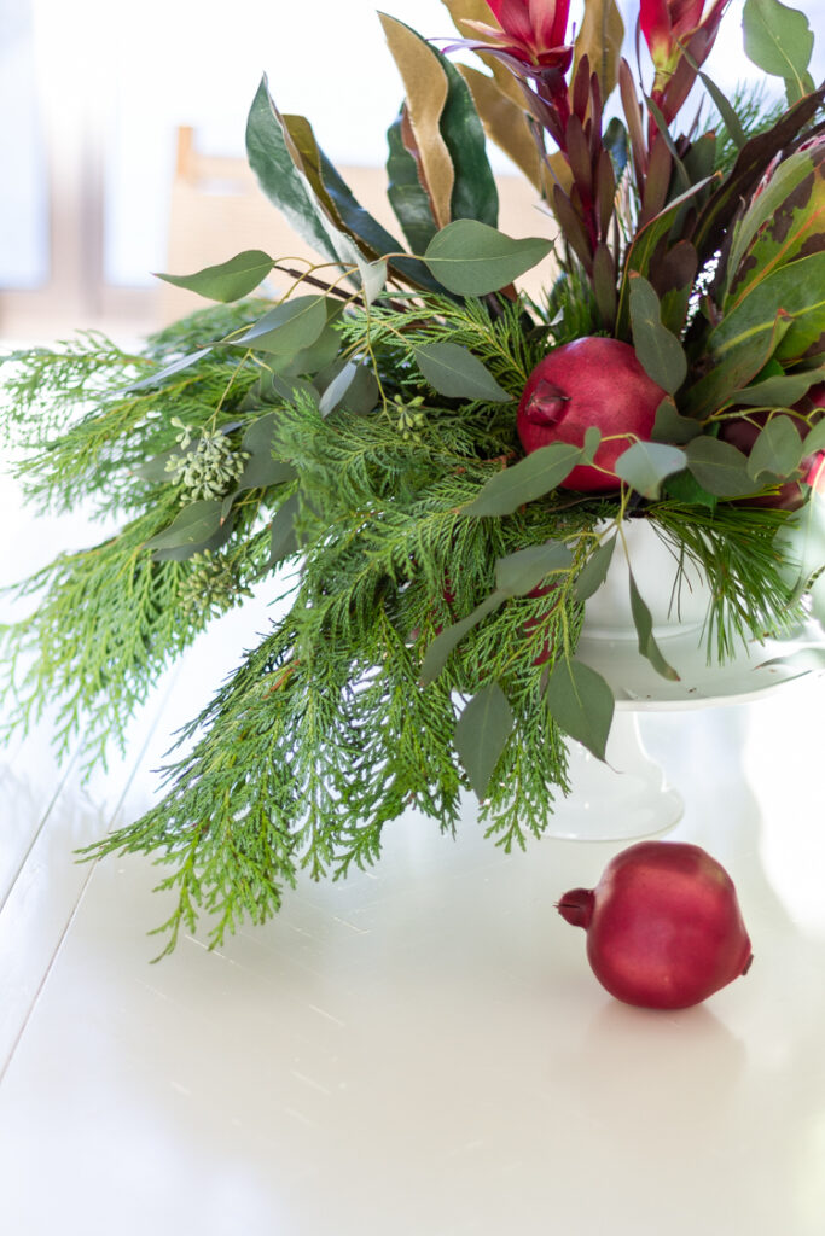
Question: How wide is the pomegranate on table at (661, 926) from the gripper's point of view (millimetres)? Format: JSON
Answer: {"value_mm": 90}

Question: Checking: how far is the glossy green leaf at (289, 181) from my camera right now (millimetres)? Format: JSON
Answer: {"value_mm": 1078}

Question: Would the eucalyptus seed cluster at (204, 464) make it through a 20 mm-wide passage? Format: JSON
Answer: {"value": false}

Question: Does the eucalyptus leaf at (480, 257) measure wider than 20 mm across? Format: JSON
Answer: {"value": true}

Question: Sanity check: how long is the eucalyptus leaf at (480, 257) really (millimetres)? Format: JSON
Answer: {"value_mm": 67}

